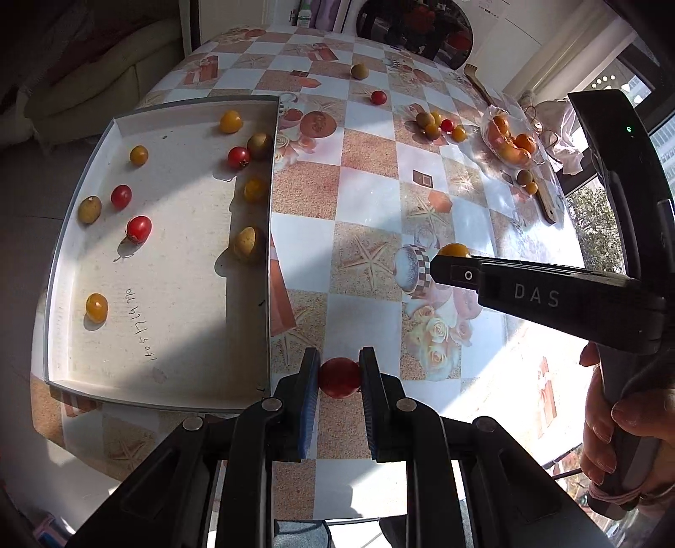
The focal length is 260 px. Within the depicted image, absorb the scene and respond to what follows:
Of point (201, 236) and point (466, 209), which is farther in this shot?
point (466, 209)

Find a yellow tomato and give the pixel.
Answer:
[454, 250]

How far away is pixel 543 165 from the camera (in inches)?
14.10

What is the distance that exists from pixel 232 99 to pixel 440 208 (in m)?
0.258

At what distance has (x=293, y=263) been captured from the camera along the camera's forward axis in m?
0.209

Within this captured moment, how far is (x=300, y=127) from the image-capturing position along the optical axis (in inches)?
9.97

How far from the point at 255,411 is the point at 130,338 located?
0.164 metres

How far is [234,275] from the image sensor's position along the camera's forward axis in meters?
0.192

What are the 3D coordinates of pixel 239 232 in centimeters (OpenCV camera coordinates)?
(-7.5, -4.2, 18.3)

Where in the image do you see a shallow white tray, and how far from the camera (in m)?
(182, 269), 0.182 m

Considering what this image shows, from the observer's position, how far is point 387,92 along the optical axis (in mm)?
312

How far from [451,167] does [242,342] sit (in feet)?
1.009

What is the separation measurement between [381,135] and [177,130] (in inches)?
9.57

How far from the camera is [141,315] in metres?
0.164

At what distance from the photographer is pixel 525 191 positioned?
321 mm

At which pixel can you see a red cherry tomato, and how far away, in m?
(338,378), 0.114 m

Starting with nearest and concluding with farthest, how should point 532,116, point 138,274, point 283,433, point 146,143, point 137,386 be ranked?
point 283,433
point 137,386
point 138,274
point 146,143
point 532,116

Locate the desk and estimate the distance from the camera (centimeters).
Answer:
(367, 197), 24.1 centimeters

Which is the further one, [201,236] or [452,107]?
[452,107]

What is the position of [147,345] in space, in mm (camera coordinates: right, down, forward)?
(-150, 45, 159)

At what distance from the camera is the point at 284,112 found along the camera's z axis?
0.839 ft
